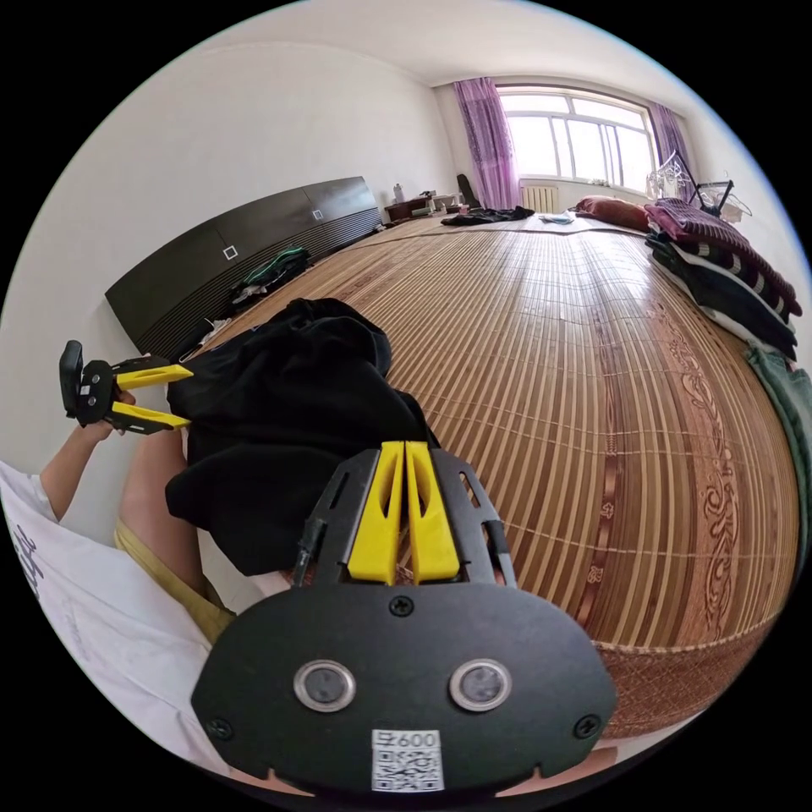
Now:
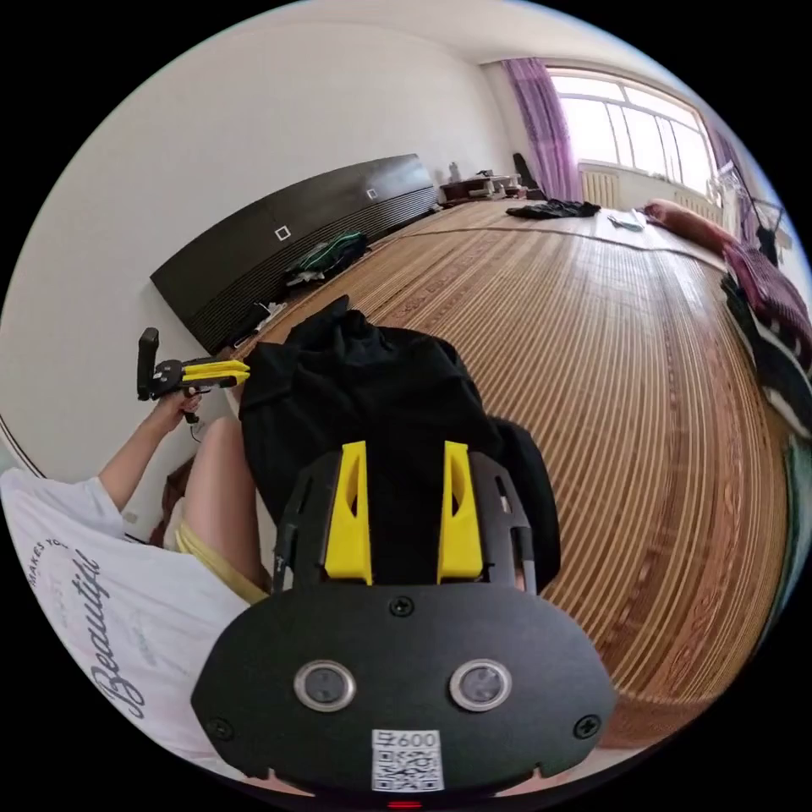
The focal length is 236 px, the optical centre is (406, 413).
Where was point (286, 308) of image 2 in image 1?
[229, 322]
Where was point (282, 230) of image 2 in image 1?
[229, 250]
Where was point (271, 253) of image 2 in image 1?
[218, 271]
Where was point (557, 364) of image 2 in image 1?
[468, 315]
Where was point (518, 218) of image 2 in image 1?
[452, 226]
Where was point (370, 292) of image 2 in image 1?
[305, 295]
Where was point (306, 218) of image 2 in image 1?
[253, 238]
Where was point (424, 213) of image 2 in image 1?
[367, 233]
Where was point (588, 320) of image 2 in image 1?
[503, 283]
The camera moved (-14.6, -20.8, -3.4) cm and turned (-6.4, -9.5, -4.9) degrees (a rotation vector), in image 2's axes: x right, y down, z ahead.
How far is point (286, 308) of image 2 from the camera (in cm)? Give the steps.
Match in image 1: (229, 322)
Lens distortion: too large to triangulate
Depth ≈ 198.5 cm
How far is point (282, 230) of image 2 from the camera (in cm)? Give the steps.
Match in image 1: (229, 250)
Lens distortion: too large to triangulate
Depth ≈ 218.0 cm
